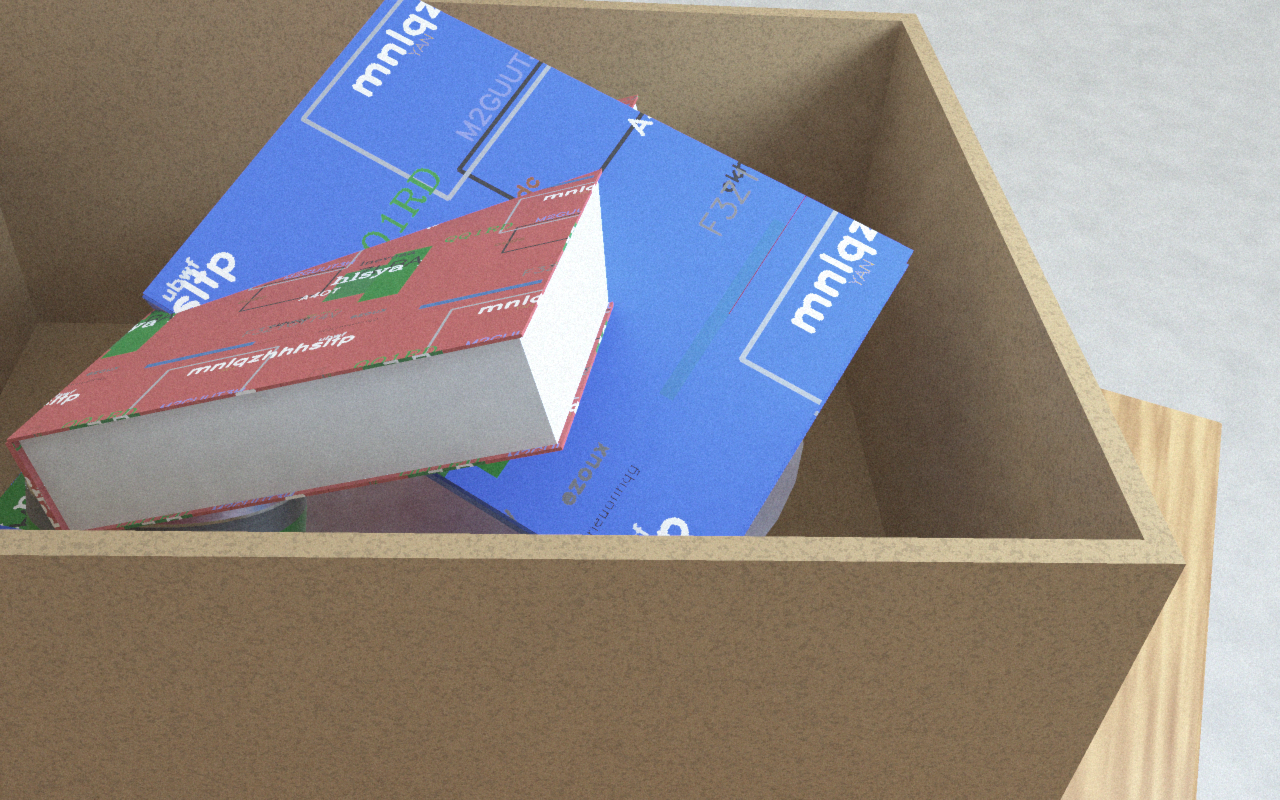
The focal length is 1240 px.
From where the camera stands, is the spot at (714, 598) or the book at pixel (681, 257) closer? the spot at (714, 598)
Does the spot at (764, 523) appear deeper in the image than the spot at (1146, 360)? no
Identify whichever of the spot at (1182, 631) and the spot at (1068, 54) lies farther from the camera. the spot at (1068, 54)
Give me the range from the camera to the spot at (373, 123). 16.3 inches
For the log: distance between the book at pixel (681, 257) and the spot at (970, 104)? 78.2 inches
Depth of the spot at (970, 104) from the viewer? 87.7 inches
